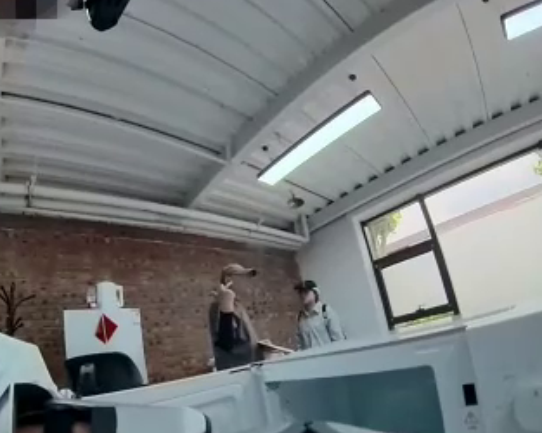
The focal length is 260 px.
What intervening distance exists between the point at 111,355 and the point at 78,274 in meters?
1.59

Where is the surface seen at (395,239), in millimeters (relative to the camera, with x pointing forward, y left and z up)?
(3012, -1525, -234)

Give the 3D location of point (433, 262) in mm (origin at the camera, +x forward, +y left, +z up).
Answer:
(2603, -1840, -440)

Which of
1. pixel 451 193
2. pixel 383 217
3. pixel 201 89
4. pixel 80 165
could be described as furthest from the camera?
pixel 383 217

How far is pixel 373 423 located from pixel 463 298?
266.4 cm

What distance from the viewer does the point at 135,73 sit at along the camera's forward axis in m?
1.63

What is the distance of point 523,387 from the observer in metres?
0.10

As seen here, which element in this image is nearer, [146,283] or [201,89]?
[201,89]

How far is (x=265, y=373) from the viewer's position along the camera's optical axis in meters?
0.33

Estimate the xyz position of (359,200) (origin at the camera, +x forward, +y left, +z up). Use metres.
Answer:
(3.190, -1.079, 0.233)

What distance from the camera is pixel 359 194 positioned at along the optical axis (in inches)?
126.15

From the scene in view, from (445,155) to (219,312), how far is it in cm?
272.6

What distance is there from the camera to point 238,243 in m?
3.30

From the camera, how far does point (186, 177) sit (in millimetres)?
2627

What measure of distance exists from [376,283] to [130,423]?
3249 millimetres

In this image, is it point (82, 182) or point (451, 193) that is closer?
point (82, 182)

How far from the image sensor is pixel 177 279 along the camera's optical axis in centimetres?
257.0

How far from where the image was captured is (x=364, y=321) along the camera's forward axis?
9.321ft

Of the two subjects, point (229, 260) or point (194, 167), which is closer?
point (194, 167)

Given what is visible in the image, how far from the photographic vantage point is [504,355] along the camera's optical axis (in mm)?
117

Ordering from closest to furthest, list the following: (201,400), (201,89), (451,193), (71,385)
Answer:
(201,400)
(71,385)
(201,89)
(451,193)

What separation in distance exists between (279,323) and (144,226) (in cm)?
190.3

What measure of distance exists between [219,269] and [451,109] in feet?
9.48
